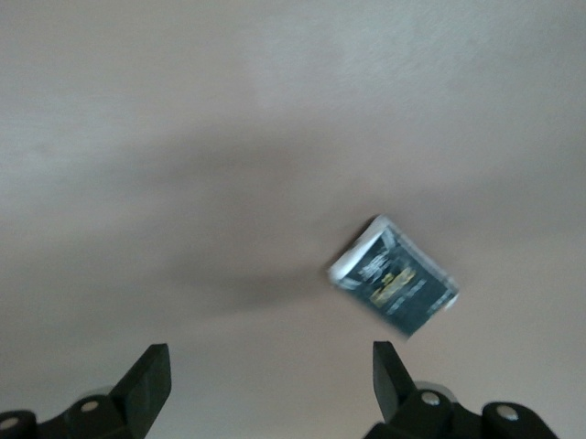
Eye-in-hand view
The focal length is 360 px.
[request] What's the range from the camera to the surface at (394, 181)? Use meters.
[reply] about 0.242 meters
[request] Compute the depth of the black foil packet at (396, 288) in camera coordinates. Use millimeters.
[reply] about 254 millimeters
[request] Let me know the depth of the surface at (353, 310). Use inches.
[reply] about 10.9 inches
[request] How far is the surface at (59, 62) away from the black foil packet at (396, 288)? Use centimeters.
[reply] about 26.4 centimeters
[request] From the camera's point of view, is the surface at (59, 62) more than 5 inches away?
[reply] yes
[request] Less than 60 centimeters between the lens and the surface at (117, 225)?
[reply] yes
